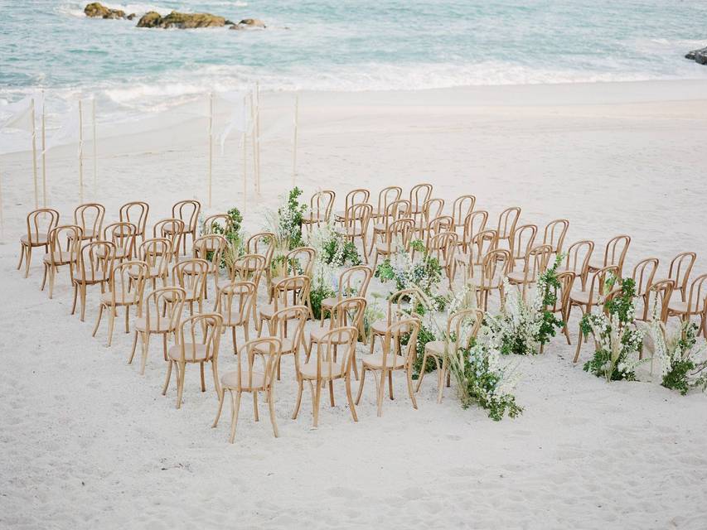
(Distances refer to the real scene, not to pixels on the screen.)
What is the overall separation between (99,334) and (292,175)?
264 inches

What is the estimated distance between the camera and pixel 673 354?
812cm

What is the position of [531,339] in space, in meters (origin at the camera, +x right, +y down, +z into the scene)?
(1.94, 0.82, 8.84)

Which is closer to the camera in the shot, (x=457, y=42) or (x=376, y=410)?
(x=376, y=410)

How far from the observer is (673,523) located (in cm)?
604

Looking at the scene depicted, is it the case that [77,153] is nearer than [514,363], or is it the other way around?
[514,363]

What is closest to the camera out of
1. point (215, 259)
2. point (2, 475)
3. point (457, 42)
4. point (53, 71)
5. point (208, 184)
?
point (2, 475)

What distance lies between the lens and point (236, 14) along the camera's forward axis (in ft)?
147

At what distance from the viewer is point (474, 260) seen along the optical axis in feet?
36.1

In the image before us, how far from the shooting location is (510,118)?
22.0 m

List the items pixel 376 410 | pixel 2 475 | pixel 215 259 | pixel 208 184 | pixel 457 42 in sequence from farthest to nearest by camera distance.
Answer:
pixel 457 42, pixel 208 184, pixel 215 259, pixel 376 410, pixel 2 475

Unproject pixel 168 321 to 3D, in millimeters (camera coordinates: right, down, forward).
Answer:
(-1906, 586, 8432)

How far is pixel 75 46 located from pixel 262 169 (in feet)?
71.0

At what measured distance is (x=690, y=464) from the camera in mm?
6817

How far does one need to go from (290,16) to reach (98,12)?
10026 mm

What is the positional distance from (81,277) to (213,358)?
289 cm

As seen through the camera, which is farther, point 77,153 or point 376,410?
point 77,153

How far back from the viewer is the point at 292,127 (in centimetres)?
1969

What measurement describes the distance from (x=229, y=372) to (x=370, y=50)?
30.9 metres

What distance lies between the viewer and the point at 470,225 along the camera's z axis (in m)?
12.8

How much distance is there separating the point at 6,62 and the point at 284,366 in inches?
1088

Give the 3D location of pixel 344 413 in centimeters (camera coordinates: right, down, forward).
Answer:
(-8, 139, 760)

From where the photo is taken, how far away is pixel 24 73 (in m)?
30.0
